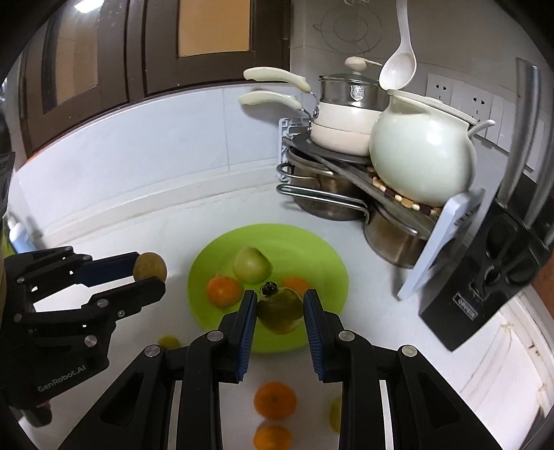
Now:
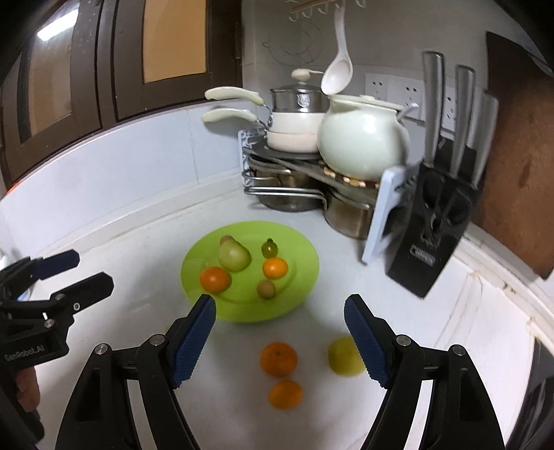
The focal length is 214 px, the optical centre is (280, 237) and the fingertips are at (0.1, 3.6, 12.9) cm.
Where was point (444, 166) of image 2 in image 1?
[519, 211]
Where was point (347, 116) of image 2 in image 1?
[409, 119]
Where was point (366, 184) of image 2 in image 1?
[420, 208]
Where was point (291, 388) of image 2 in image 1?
[280, 438]
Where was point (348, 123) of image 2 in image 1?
[409, 128]
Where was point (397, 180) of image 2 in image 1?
[459, 213]
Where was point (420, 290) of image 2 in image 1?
[451, 343]
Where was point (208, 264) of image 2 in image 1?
[220, 273]
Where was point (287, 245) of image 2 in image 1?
[314, 261]
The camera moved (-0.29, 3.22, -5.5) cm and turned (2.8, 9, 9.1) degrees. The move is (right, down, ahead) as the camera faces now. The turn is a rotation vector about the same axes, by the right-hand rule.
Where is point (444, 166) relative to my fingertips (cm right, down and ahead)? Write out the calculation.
In image 1: (519, 211)
Lens distortion: too large to triangulate
Estimated depth ≈ 18.1 cm
Right of the camera ≈ 18.8 cm
Down from the camera ≈ -8.1 cm
Offset = (right, down, depth) − fingertips = (18.8, -8.1, 18.1) − (0.1, 3.6, 12.9) = (18.7, -11.7, 5.2) cm
Between the fingers? no
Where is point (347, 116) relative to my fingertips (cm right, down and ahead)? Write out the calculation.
In image 1: (409, 119)
Lens distortion: too large to triangulate
Estimated depth ≈ 25.2 cm
Right of the camera ≈ 9.4 cm
Down from the camera ≈ -16.8 cm
Offset = (right, down, depth) − fingertips = (9.4, -16.8, 25.2) − (0.1, 3.6, 12.9) = (9.3, -20.4, 12.3) cm
Between the fingers? no
